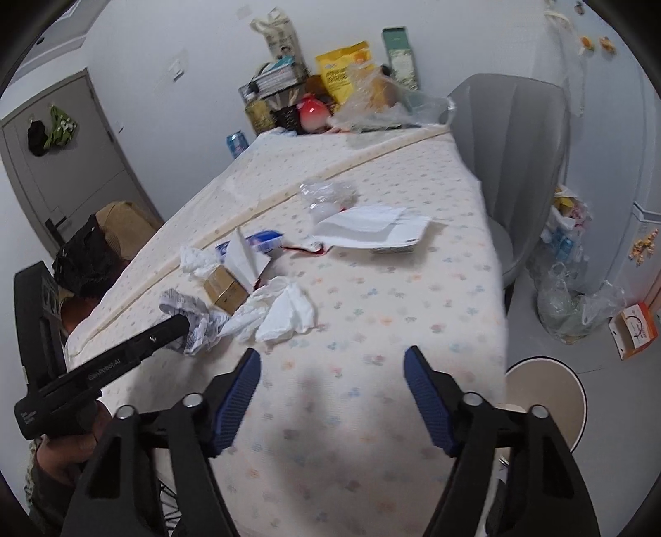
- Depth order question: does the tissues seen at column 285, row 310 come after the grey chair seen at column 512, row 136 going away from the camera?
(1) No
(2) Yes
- (1)
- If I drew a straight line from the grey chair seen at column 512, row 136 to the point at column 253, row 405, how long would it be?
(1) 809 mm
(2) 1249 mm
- (1)
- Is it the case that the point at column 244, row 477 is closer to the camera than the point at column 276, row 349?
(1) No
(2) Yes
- (2)
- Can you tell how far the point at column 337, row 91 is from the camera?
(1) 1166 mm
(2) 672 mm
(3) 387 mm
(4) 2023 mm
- (2)
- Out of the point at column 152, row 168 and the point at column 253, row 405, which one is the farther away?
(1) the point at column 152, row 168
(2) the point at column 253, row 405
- (1)
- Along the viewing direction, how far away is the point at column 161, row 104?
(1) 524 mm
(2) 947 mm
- (2)
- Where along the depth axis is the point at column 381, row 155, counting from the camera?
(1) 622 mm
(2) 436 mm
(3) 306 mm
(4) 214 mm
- (2)
